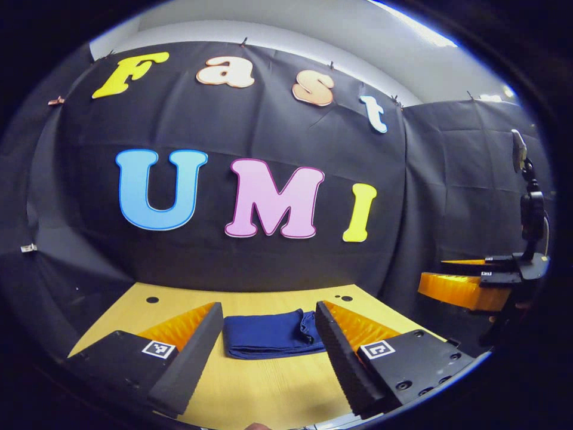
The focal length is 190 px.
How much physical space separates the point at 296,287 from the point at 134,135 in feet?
2.95

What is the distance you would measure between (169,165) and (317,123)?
55.7 cm

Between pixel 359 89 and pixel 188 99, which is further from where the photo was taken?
pixel 359 89

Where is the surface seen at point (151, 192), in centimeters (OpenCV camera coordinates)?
(-42.2, -8.4, 49.1)

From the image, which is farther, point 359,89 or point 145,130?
point 359,89

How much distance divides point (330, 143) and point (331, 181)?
169mm

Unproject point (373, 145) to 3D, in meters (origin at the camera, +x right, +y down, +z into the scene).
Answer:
(0.401, -0.356, 0.750)

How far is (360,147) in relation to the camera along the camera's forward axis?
72.2cm

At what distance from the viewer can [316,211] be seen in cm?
70.3

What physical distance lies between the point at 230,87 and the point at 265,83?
0.468ft

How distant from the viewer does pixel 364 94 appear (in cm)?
75.1

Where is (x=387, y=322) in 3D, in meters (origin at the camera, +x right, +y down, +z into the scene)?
(0.414, 0.473, 0.566)

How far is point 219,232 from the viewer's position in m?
0.60

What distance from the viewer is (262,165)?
1.989ft

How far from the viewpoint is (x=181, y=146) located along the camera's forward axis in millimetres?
501

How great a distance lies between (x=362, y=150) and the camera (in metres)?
0.73

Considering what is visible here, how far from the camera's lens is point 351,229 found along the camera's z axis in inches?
30.10

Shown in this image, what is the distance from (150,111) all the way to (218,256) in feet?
2.12

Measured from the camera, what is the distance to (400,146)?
0.82 m

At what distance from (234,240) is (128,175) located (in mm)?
457
